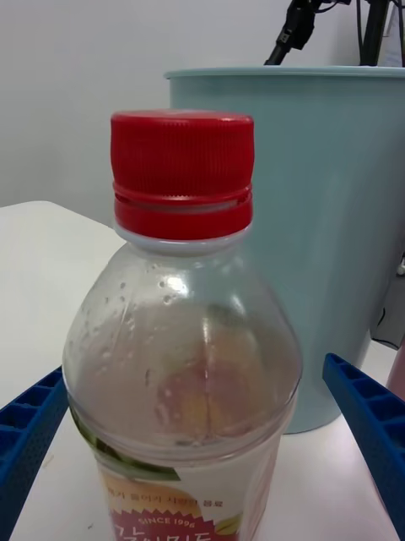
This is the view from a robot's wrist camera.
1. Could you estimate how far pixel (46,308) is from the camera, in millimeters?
364 millimeters.
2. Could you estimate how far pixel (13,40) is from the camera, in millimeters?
1016 millimeters.
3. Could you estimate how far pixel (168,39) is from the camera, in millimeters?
1403 millimeters.
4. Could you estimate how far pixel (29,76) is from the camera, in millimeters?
1077 millimeters.
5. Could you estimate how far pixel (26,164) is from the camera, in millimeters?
1165 millimeters.
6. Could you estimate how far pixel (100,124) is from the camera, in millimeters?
1315 millimeters.
